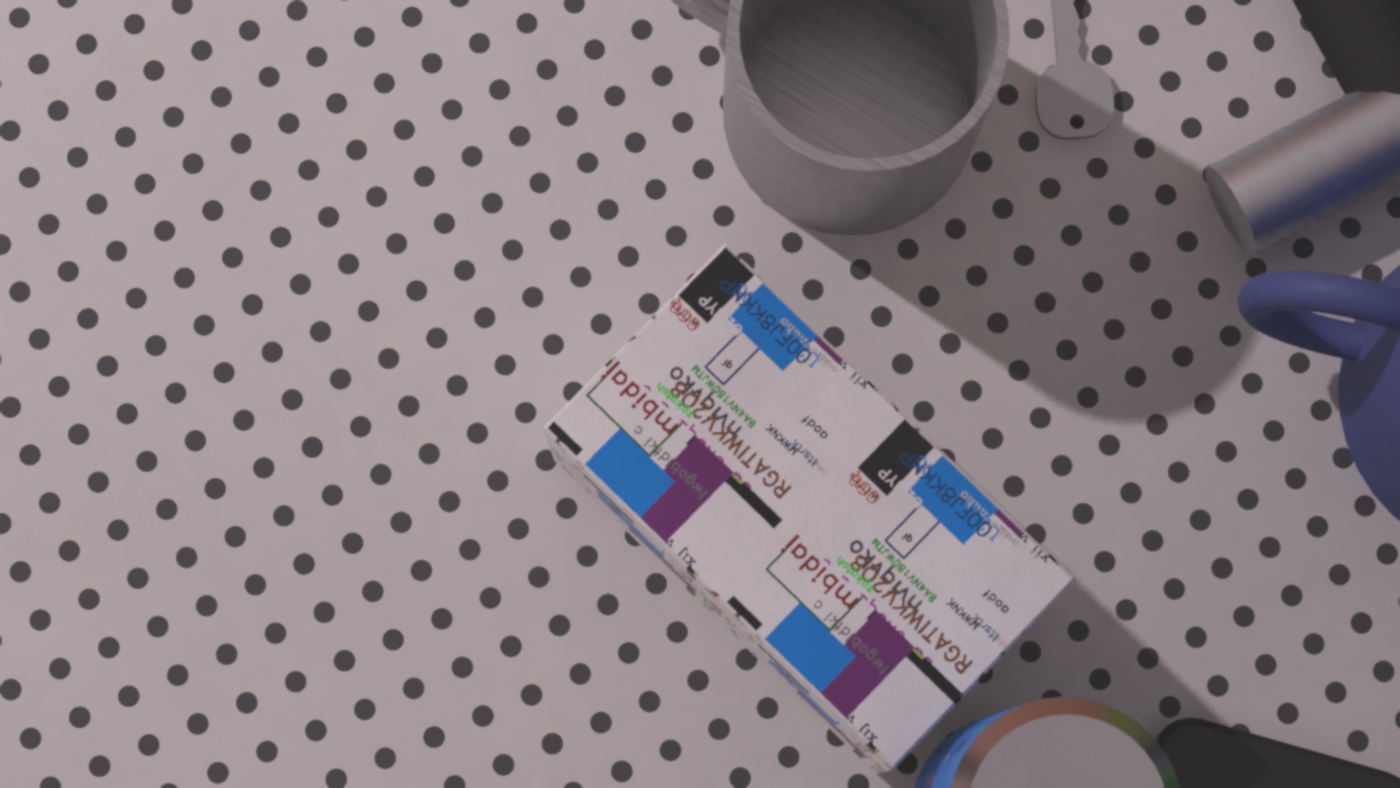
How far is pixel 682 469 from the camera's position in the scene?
0.809 metres

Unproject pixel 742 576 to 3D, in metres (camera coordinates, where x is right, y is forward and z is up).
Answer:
(0.010, 0.806, -0.044)

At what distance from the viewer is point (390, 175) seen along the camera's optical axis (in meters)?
0.896

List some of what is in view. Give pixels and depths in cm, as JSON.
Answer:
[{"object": "key", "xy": [1072, 84], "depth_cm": 89.6}]

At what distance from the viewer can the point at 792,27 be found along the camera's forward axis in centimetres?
89.7

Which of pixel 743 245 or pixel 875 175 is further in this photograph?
pixel 743 245

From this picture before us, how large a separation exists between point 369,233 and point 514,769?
14.8cm

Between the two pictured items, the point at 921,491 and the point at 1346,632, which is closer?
the point at 921,491

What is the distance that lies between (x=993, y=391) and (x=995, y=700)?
8.2 centimetres

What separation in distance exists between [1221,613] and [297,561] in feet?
0.804

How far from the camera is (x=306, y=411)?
0.888m

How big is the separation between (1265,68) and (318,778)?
1.039ft

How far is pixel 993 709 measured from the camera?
2.881 ft

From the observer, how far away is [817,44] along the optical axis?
0.897 m

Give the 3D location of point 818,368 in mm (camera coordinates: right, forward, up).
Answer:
(29, 812, 6)

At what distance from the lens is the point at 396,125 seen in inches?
35.34

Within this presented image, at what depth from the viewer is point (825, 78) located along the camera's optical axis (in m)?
0.896
